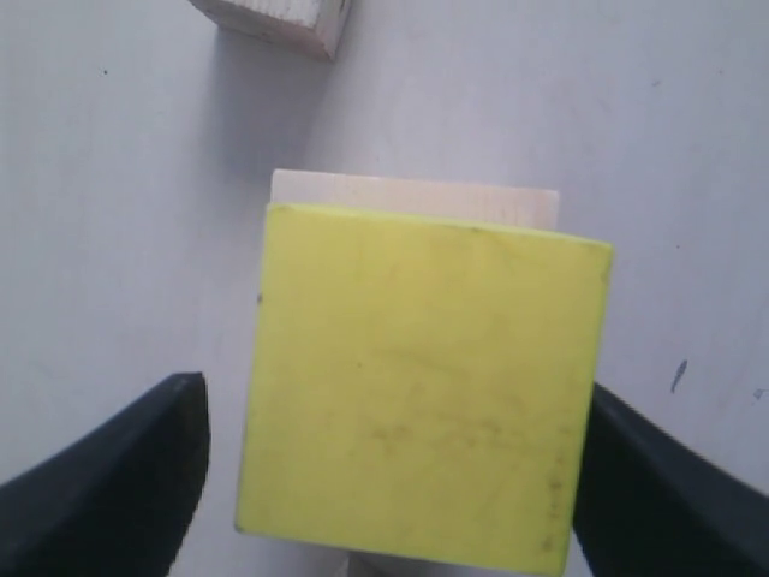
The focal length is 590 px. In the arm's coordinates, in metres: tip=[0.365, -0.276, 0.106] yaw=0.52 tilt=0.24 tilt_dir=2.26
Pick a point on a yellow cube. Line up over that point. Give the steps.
Yellow cube: at (421, 385)
Spot straight below the gripper: (390, 419)
Error right in the image ≈ 0.006 m
Error up in the image ≈ 0.013 m
Image right, in the arm's axes = (cos(yaw), sin(yaw)) = (cos(0.52), sin(0.52)) = (0.868, 0.497)
Image up, in the arm's axes = (-sin(yaw), cos(yaw)) = (-0.497, 0.868)
Move = error right × image right + error up × image up = 0.006 × (0.868, 0.497) + 0.013 × (-0.497, 0.868) = (-0.001, 0.014) m
Goal = tip + move = (0.365, -0.276) + (-0.001, 0.014) = (0.364, -0.262) m
Distance to move = √((-0.001)² + 0.014²) = 0.014 m
Lined up already (within 0.02 m)? 0.014 < 0.02, so yes
